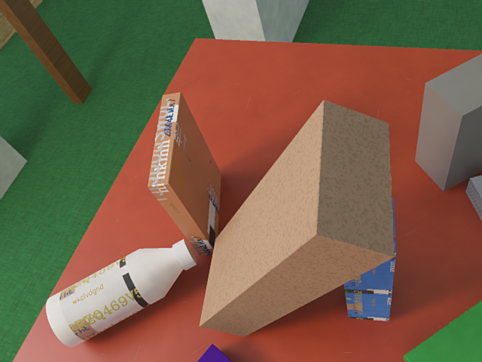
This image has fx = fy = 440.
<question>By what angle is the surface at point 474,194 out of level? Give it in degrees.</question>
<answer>89 degrees</answer>
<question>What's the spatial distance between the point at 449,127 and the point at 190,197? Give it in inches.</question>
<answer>9.7 inches</answer>
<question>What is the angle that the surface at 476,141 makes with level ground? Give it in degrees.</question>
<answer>90 degrees</answer>
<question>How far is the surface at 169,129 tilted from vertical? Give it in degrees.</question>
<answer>90 degrees</answer>
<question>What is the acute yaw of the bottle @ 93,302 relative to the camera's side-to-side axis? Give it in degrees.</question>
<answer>25 degrees</answer>
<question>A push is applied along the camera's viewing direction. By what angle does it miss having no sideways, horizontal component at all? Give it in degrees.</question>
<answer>37 degrees</answer>
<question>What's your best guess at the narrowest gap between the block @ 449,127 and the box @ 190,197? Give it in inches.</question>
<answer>8.9 inches</answer>
